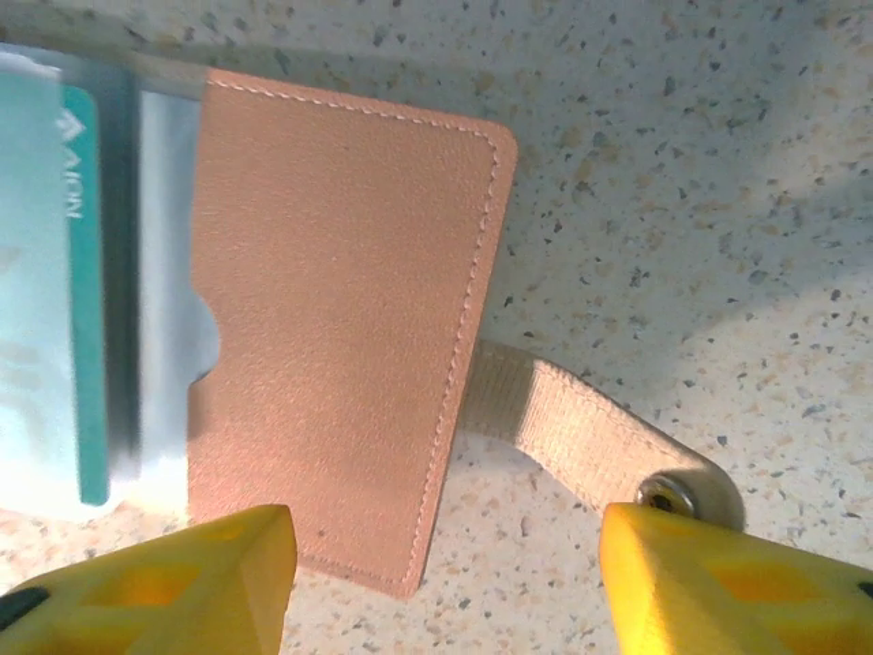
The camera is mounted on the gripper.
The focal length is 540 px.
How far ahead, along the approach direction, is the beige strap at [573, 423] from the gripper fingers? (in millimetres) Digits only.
15
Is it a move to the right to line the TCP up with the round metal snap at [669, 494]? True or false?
True
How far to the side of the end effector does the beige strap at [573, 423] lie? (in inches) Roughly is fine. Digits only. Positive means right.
1
